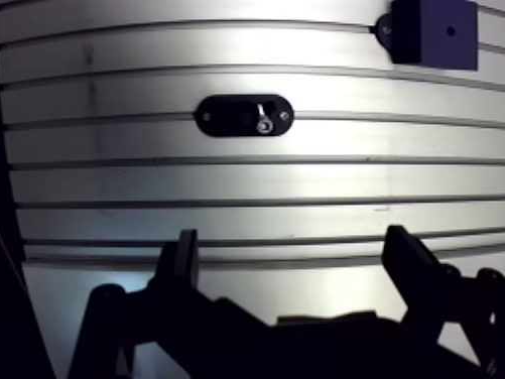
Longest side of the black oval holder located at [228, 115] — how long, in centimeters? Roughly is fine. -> Best guess, 11 cm.
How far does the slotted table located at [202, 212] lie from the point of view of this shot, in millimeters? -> Roughly 445 mm from the viewpoint.
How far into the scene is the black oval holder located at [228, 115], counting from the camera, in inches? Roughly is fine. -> Around 16 in.
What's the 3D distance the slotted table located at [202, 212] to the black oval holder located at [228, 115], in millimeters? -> Approximately 117 mm.
